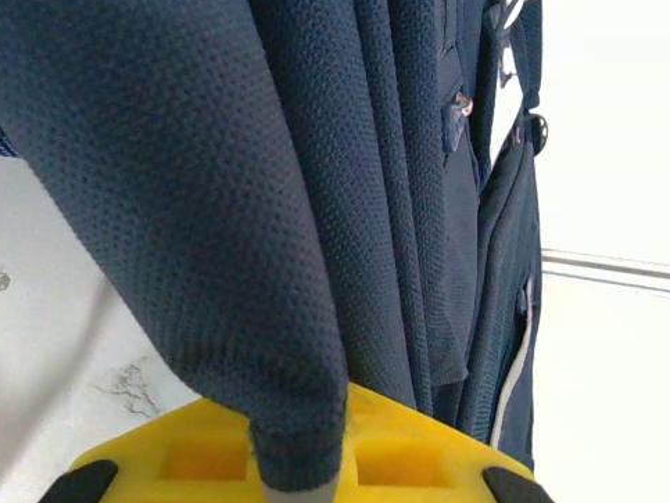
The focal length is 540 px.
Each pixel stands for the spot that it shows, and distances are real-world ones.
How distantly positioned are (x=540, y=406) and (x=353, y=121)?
0.716 m

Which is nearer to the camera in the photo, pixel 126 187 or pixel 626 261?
pixel 126 187

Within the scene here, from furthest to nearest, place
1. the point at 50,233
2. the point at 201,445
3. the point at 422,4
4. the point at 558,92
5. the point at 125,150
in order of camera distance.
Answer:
the point at 558,92 → the point at 50,233 → the point at 422,4 → the point at 201,445 → the point at 125,150

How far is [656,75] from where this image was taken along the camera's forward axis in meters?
0.506

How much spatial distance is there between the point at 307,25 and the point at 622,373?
74.8 cm

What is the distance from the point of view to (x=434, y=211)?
122mm

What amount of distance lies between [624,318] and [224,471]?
77.8 cm

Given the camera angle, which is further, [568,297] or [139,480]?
[568,297]

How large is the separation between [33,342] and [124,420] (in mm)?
50

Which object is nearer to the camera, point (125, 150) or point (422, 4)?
point (125, 150)

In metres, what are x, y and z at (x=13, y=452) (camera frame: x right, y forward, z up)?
(-0.094, 0.153, -0.059)

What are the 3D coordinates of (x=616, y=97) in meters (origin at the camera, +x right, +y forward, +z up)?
(0.274, 0.544, 0.150)

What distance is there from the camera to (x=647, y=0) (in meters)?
0.451

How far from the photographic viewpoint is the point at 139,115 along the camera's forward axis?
0.048m

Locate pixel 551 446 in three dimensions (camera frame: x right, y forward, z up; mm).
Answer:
(263, 686, -238)

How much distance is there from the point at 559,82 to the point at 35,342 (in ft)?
1.787

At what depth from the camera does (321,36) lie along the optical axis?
7.6 cm

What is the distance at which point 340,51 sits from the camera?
0.079 m

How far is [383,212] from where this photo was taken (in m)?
0.095

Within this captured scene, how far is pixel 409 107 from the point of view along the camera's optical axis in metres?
0.110

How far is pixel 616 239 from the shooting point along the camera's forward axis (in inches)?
28.80

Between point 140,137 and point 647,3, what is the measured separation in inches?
20.58

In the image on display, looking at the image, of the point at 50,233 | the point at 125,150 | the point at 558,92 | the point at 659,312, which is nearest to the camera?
the point at 125,150
